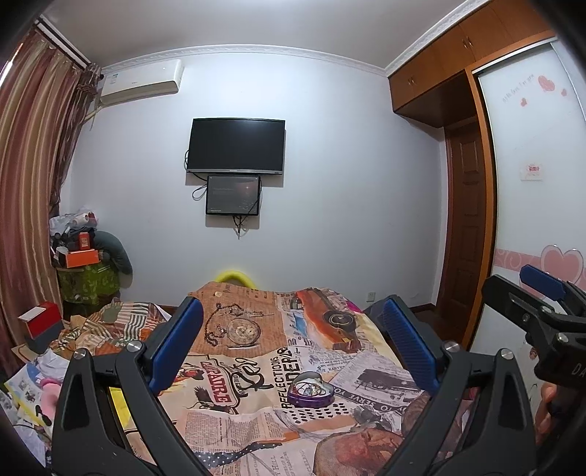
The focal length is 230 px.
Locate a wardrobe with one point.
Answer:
[530,182]

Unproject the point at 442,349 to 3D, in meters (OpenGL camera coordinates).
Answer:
(0.073, -0.055, -0.082)

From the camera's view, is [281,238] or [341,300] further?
[281,238]

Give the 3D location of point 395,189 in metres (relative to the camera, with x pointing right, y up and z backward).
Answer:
(0.931, 0.422, -1.874)

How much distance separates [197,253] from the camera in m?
1.619

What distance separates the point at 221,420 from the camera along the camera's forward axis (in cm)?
30.4

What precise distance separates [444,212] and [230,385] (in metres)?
2.375

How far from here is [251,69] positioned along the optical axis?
1539 millimetres

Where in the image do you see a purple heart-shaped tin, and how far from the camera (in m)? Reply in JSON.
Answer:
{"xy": [310, 390], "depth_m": 0.404}

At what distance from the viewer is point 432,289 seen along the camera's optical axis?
2094 mm

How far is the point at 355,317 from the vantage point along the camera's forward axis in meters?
0.945

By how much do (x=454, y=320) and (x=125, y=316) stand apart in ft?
8.722

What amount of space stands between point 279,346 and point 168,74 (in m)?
2.062

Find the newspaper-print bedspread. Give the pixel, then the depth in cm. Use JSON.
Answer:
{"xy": [256, 413], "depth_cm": 34.2}

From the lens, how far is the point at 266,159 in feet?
5.188

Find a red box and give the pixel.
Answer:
(40, 318)

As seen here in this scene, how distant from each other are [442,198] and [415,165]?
491 mm

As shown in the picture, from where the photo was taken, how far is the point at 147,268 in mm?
1540

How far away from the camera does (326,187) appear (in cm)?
175.4

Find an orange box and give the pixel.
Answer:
[82,256]

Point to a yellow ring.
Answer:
[234, 276]

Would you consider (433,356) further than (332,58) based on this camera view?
No
